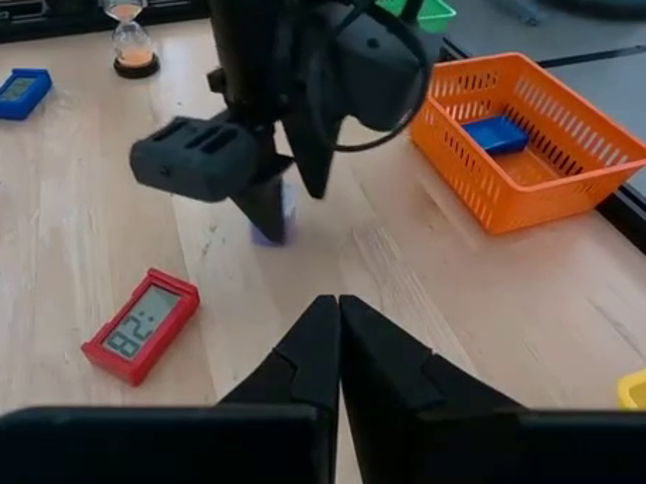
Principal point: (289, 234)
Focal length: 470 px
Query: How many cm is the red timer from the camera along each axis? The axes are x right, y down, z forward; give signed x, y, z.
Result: (-9.0, 5.7, 25.2)
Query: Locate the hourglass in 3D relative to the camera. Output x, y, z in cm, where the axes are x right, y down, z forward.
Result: (-15.7, -17.1, 45.8)
